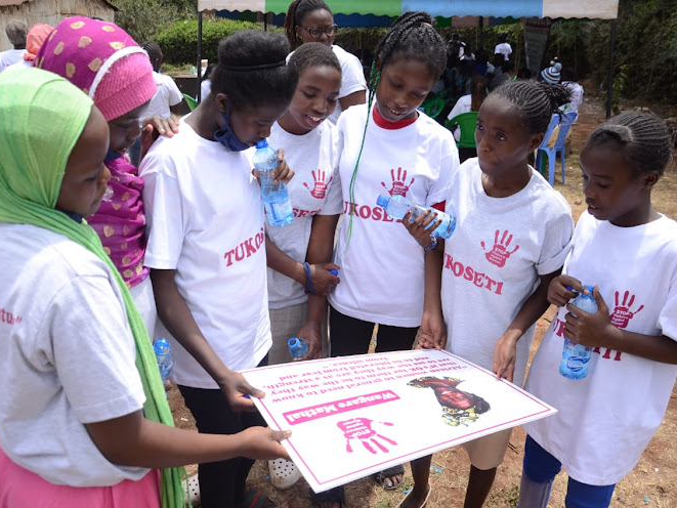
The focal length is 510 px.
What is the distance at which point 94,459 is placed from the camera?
1.02 m

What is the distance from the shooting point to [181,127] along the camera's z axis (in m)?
1.55

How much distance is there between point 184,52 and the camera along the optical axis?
24849 mm

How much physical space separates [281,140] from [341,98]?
5.33 ft

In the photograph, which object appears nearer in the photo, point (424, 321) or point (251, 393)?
point (251, 393)

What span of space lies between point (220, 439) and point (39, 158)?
0.71m

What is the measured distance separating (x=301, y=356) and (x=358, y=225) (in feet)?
2.03

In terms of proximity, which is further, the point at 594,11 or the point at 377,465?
the point at 594,11

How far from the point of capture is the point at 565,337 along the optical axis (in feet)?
5.49

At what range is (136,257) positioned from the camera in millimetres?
1469

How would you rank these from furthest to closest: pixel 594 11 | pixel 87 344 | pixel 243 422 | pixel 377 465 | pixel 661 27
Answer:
1. pixel 661 27
2. pixel 594 11
3. pixel 243 422
4. pixel 377 465
5. pixel 87 344

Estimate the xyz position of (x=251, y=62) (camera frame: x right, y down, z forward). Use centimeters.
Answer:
(-26, -56, 148)

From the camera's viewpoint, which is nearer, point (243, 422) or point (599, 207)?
point (599, 207)

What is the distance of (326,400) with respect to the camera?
1457 mm

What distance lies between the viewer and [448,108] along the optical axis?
353 inches

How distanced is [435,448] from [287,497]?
4.84ft

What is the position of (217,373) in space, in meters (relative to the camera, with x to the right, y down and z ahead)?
(-0.35, 0.35, 1.47)

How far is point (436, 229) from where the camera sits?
6.10 ft

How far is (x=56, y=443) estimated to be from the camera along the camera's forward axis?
994mm

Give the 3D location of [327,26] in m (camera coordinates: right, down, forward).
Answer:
(-0.09, -1.77, 3.94)

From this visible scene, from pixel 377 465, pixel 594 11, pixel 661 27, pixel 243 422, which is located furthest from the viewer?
pixel 661 27

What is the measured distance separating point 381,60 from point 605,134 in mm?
907

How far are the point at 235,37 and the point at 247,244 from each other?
640 millimetres
